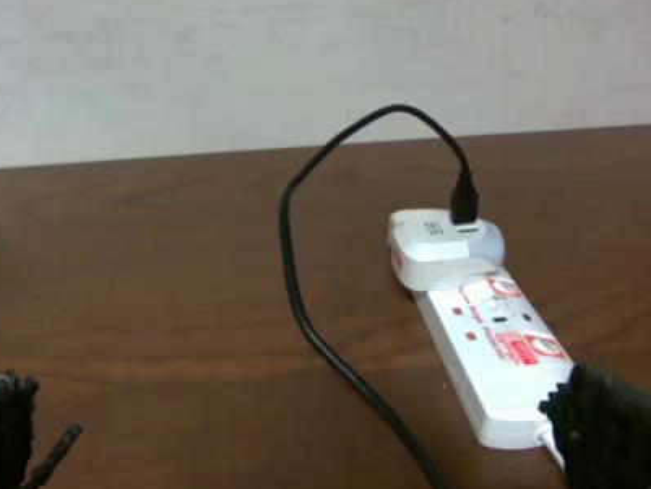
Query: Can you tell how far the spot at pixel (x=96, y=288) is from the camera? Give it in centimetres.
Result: I'd estimate 39.6 centimetres.
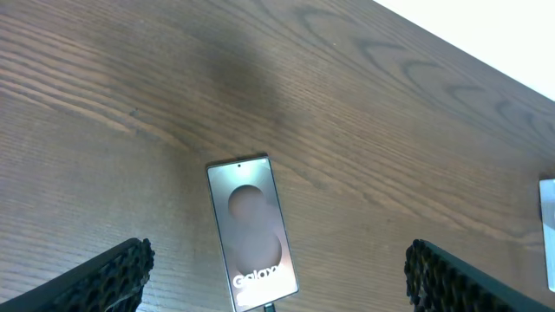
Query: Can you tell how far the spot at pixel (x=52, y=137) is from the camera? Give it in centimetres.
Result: I'd estimate 27.5 centimetres.
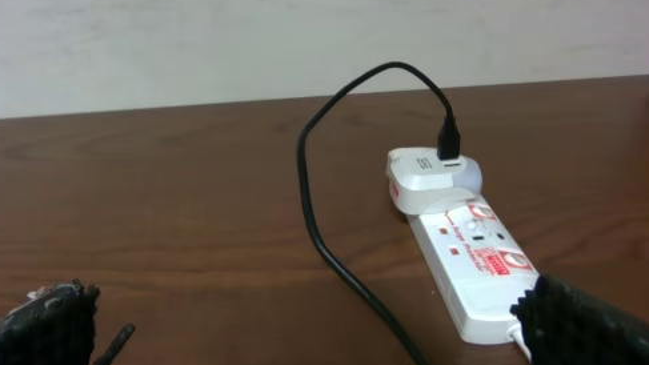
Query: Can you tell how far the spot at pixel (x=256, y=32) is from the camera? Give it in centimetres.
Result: I'd estimate 56.3 centimetres.
